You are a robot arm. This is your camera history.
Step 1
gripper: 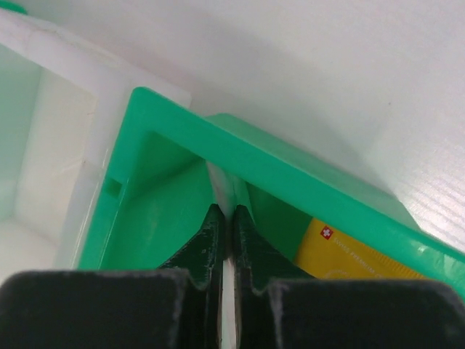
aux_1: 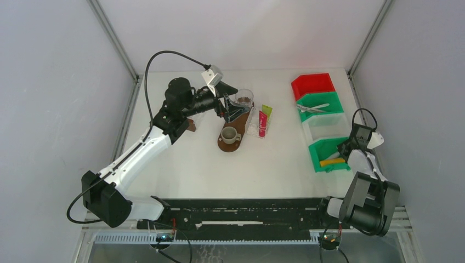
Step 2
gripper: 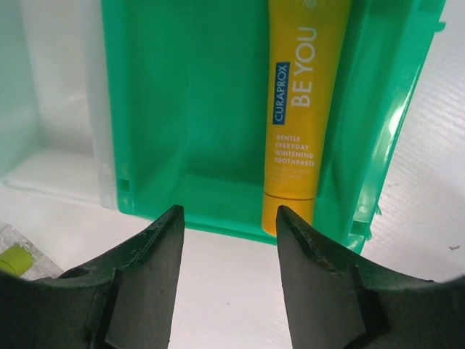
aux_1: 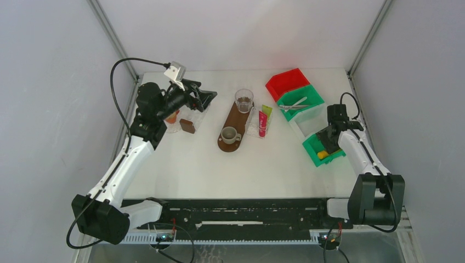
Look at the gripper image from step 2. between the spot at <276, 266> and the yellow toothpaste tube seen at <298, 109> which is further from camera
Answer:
The spot at <276, 266>
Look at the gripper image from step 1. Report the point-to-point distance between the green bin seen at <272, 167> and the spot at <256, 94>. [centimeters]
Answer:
8.0 centimeters
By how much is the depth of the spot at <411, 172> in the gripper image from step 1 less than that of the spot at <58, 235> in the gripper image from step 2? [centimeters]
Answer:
14.8 centimeters
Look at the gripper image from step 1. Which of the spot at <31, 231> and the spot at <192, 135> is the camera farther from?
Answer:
The spot at <31, 231>
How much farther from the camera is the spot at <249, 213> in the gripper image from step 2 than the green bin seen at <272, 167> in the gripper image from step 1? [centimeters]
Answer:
10.5 centimeters
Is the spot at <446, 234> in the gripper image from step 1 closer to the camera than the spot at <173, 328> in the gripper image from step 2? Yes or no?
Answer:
Yes
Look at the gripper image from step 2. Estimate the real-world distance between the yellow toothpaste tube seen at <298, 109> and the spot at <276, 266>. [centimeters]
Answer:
14.5 centimeters
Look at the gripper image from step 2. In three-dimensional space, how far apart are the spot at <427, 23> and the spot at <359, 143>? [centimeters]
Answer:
5.1 centimeters
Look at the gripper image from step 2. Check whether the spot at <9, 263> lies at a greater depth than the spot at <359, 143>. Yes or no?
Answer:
Yes
